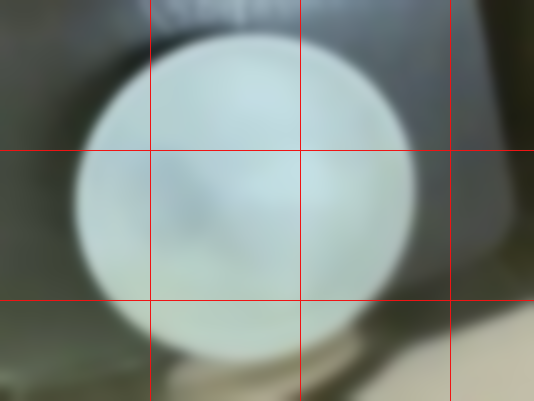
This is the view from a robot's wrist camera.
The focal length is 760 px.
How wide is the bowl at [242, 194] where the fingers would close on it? About 0.113 metres
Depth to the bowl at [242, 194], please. About 0.284 metres
